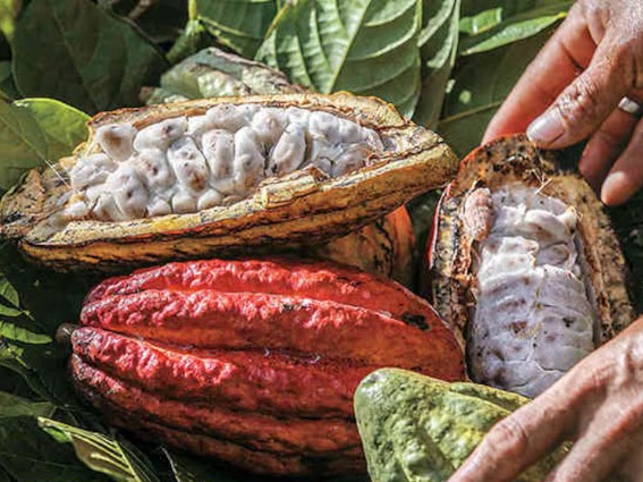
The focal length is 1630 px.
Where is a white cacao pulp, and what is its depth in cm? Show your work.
Location: (208, 161)
Edge pixels: (44, 222), (378, 134)
Apparent span = sqrt((378 - 44)^2 + (222 - 134)^2) = 345 px
Physical span ≈ 14.4 cm
Depth = focal length * physical span / apparent span = 1630 * 14.4 / 345 = 68.0 cm
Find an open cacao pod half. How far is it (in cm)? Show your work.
Location: (221, 178)
Edge pixels: (0, 216), (446, 148)
Apparent span = sqrt((446 - 0)^2 + (216 - 148)^2) = 451 px
Physical span ≈ 18.7 cm
Depth = focal length * physical span / apparent span = 1630 * 18.7 / 451 = 67.6 cm
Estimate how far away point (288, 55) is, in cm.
80.9
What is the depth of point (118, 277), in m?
0.666
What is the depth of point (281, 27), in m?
0.811
